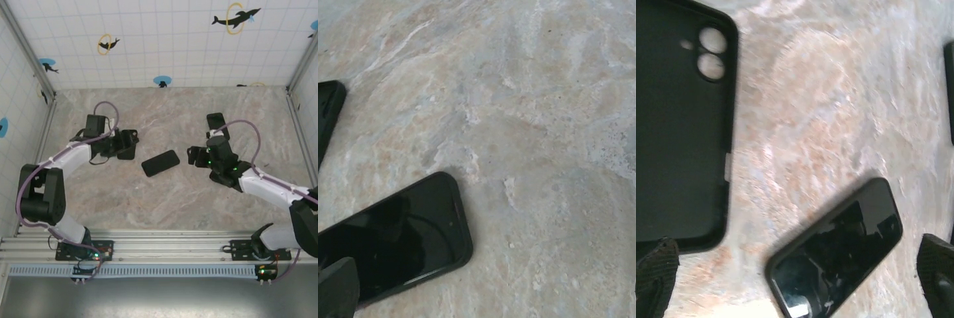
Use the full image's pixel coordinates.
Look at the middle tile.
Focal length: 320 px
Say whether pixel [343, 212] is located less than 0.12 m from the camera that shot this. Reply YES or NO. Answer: NO
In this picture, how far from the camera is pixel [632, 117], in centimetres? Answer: Maybe 20.8 cm.
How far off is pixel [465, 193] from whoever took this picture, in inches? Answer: Looks like 9.5 in.
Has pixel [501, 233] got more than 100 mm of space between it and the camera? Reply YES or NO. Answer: YES
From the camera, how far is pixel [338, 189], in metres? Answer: Approximately 0.305 m.
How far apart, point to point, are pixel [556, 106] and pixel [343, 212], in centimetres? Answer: Close to 20.6 cm.
